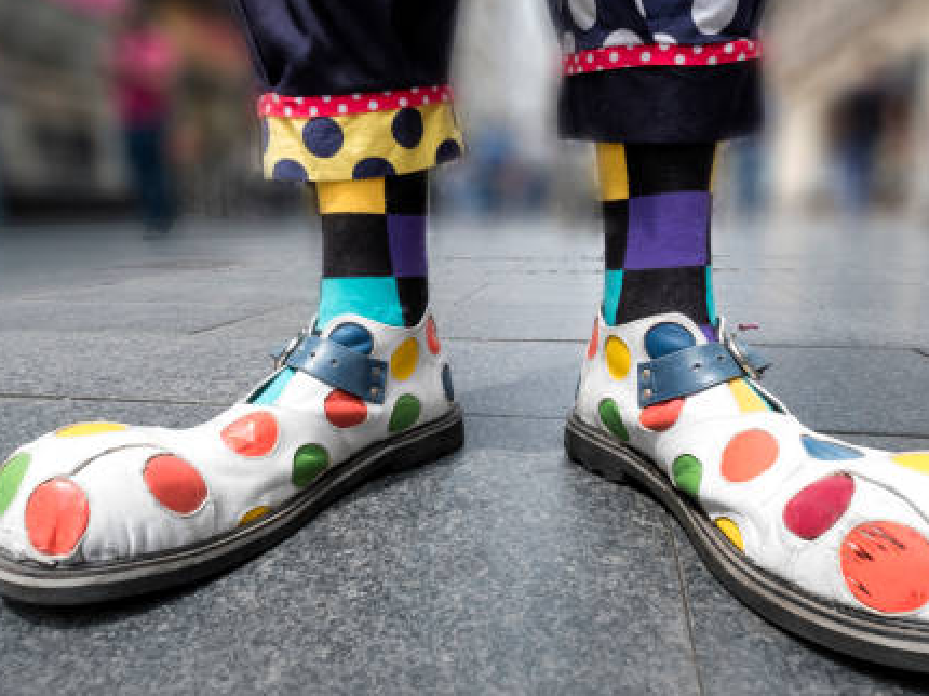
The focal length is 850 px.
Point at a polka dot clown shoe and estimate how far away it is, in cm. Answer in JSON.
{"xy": [826, 513], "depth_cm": 60.0}
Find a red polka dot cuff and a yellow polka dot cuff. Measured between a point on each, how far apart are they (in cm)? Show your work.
Red polka dot cuff: pixel (660, 57), depth ≈ 70.6 cm
Yellow polka dot cuff: pixel (357, 135), depth ≈ 77.4 cm
Gap across the image ≈ 26.5 cm
Depth gap = 77.4 - 70.6 = 6.8 cm
Straight-line distance = sqrt(gap across the image^2 + depth gap^2) = sqrt(26.5^2 + 6.8^2) = 27.4 cm
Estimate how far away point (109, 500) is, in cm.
62.0
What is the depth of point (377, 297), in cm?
84.2
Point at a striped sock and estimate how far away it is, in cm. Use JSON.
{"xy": [657, 232], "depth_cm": 78.6}
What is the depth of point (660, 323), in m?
0.783
